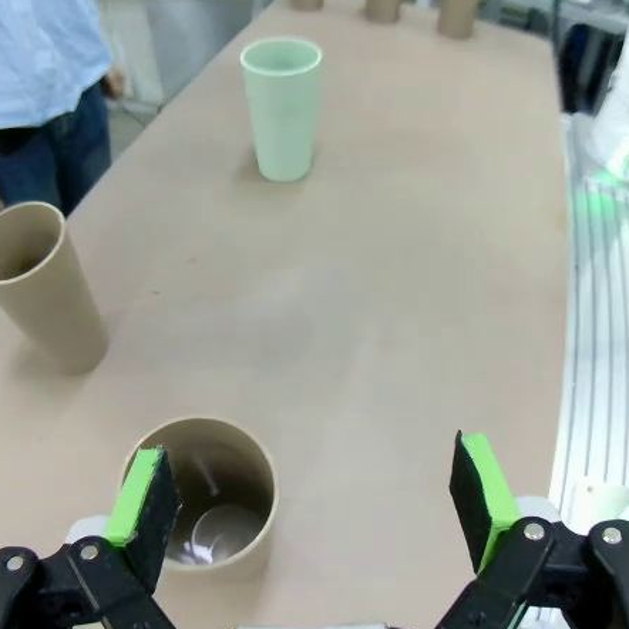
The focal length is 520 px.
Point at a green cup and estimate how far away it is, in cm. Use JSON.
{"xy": [279, 98], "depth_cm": 51.8}
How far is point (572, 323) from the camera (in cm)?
65.1
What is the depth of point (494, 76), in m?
0.787
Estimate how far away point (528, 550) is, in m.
0.080
